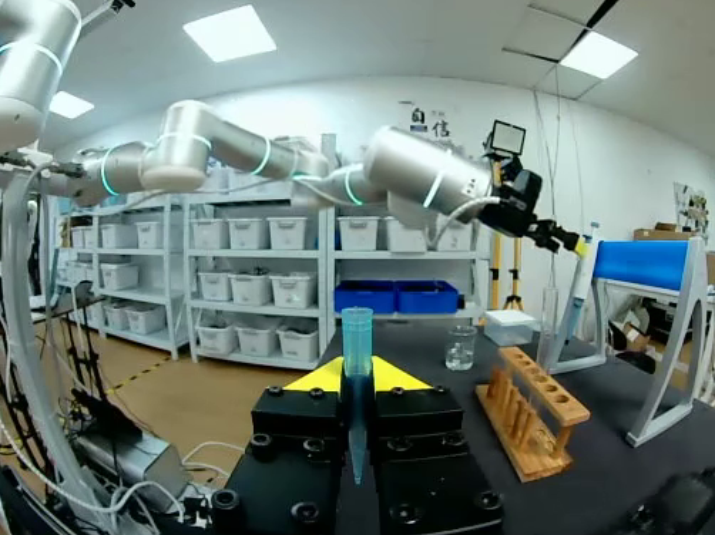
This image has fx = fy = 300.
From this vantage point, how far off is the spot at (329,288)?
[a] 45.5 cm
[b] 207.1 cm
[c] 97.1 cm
[b]
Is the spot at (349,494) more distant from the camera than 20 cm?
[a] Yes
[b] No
[a]
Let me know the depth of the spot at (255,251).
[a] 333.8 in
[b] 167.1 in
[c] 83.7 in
[c]
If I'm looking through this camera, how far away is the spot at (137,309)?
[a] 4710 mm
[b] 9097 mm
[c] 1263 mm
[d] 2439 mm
[d]
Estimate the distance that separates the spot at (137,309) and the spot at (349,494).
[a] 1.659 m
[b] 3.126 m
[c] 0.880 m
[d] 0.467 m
[b]
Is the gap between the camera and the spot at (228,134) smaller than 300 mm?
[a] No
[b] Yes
[a]
